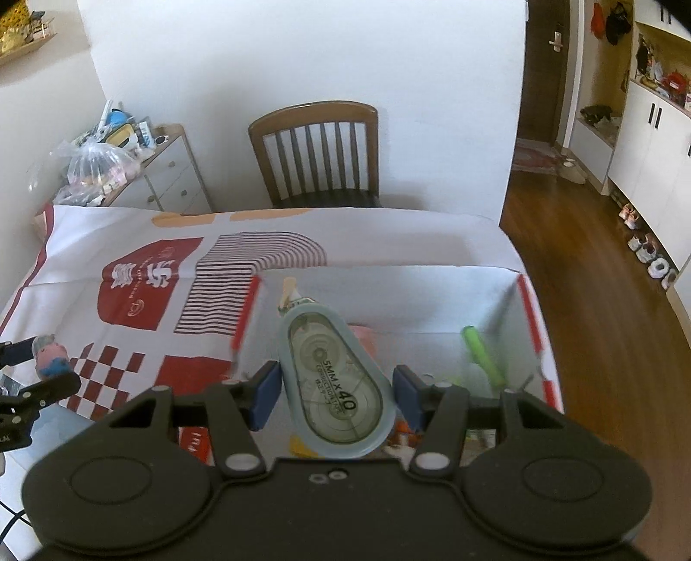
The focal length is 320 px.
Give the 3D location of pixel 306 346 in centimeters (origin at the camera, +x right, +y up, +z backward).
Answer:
(-1.4, -2.2, -13.6)

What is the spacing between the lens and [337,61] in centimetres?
85.0

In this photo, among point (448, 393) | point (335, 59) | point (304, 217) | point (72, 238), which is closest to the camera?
point (448, 393)

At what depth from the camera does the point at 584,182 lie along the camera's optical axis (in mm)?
1819

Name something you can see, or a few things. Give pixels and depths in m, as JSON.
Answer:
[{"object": "correction tape dispenser", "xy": [337, 384], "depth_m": 0.126}]

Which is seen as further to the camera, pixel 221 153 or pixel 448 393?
pixel 221 153

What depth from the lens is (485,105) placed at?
89.2 cm

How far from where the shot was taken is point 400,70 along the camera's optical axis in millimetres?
848

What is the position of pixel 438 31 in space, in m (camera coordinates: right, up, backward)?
(0.313, 0.827, -0.719)

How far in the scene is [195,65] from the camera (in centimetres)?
85.6

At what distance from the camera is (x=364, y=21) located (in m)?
0.73

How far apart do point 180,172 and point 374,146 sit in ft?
2.44

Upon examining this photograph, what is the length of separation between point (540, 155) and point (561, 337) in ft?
5.82

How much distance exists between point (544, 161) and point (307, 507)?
2.77m

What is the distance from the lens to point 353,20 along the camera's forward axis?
0.73m

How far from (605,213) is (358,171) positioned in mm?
1859

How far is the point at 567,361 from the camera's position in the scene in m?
1.06

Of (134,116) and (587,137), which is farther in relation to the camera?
(587,137)
